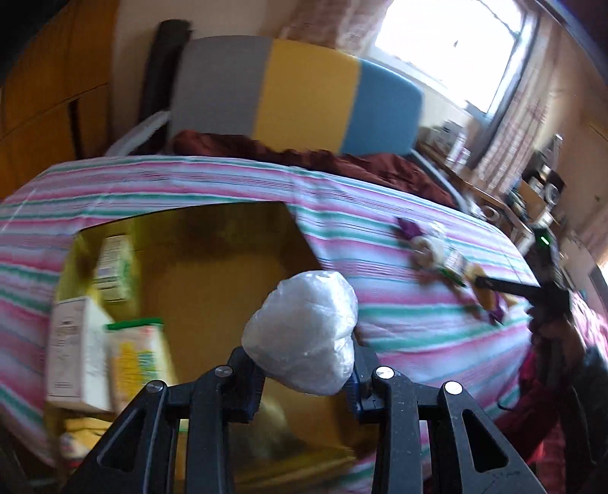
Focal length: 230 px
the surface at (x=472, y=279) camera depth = 32.1 cm.
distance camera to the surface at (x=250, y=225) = 28.8 cm.
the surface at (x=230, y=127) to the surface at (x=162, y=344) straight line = 89.9 cm.
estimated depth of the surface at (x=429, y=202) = 57.0 cm.
